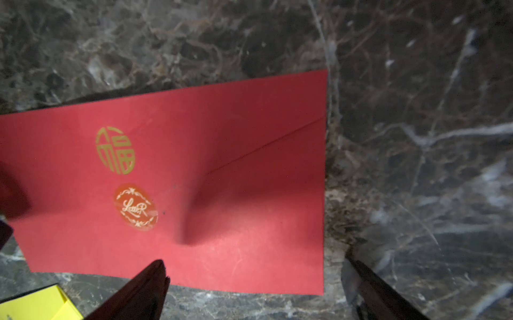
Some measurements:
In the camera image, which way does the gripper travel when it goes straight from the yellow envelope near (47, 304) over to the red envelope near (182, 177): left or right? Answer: right
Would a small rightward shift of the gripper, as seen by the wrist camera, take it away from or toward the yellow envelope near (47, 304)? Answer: away from
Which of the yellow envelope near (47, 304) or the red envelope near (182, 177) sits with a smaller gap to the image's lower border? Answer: the yellow envelope
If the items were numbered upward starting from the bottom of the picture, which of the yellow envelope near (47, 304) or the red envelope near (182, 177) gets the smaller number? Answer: the yellow envelope
